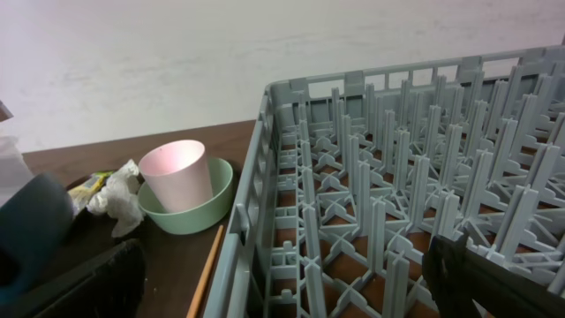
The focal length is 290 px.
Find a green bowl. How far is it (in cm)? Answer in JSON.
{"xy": [191, 221], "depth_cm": 31.8}
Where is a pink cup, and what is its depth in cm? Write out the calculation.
Location: (187, 173)
Endpoints: (148, 184), (207, 169)
Size in the image = sqrt((207 - 148)**2 + (184 - 169)**2) = 61 px
Physical size ~ 6.4 cm
Distance from the camera = focal length * physical size / size in the image = 290 * 6.4 / 61 = 30.4 cm
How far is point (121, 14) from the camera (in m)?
0.52
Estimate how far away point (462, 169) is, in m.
0.34
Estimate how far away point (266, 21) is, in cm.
52.8
